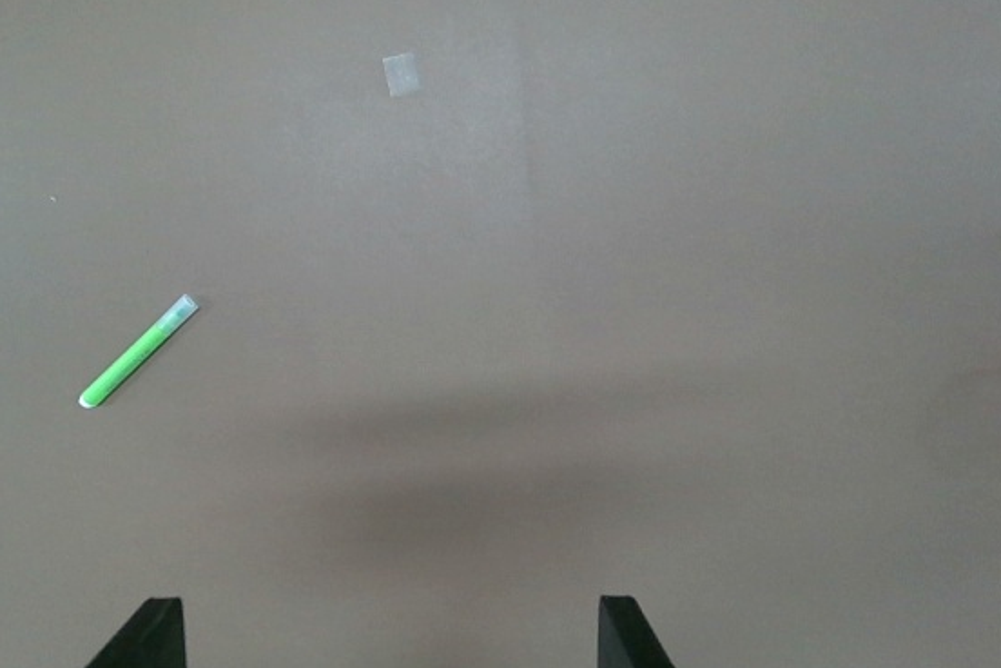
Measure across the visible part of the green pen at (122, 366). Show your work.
Actual size ≈ 13.2 cm
Edge pixels: (83, 405), (193, 300)
Size in pixels = √((193 - 83)² + (405 - 300)²) = 152 px
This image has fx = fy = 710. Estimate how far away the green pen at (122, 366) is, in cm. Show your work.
Depth = focal length × actual size / size in pixels = 710 × 13.2 / 152 = 61.7 cm
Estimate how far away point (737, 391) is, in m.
0.573
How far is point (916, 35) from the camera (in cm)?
52.6
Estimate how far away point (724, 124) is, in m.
0.542
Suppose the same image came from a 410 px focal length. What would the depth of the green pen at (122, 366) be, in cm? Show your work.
Depth = focal length × actual size / size in pixels = 410 × 13.2 / 152 = 35.6 cm
